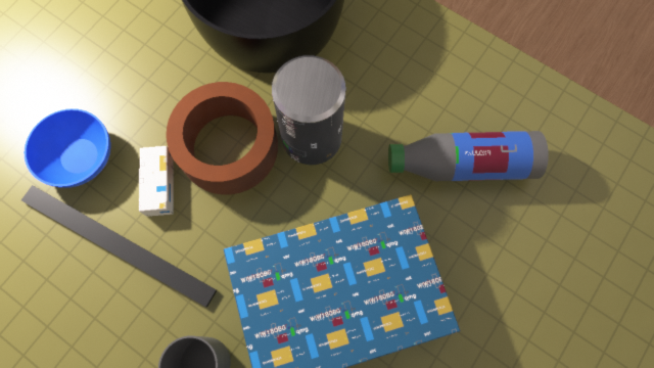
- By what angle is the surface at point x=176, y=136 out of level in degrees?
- Approx. 0°.
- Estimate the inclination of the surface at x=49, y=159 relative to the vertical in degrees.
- Approx. 52°.
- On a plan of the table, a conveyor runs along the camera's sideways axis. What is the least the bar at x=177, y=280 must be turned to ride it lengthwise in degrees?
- Approx. 28°.
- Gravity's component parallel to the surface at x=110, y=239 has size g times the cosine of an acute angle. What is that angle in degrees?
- Approx. 90°.
